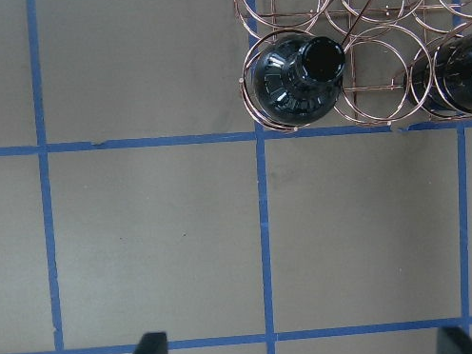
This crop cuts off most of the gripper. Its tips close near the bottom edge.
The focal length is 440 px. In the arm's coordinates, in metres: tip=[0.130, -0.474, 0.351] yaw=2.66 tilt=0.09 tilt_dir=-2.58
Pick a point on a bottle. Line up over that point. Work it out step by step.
Bottle: pixel (301, 57)
Going straight down, the gripper lands at: (263, 222)
Error right in the picture ~ 0.013 m
Error up in the picture ~ 0.125 m
Picture right, in the arm's axes = (cos(yaw), sin(yaw)) = (cos(2.66), sin(2.66)) = (-0.886, 0.463)
Picture up, in the arm's axes = (-sin(yaw), cos(yaw)) = (-0.463, -0.886)
Move = error right * picture right + error up * picture up = 0.013 * (-0.886, 0.463) + 0.125 * (-0.463, -0.886) = (-0.069, -0.105) m
Target = tip + move = (0.130, -0.474) + (-0.069, -0.105) = (0.061, -0.579) m
Distance to move = sqrt((-0.069)**2 + (-0.105)**2) = 0.126 m
Lined up to begin with (within 0.02 m)? 0.126 >= 0.02, so no
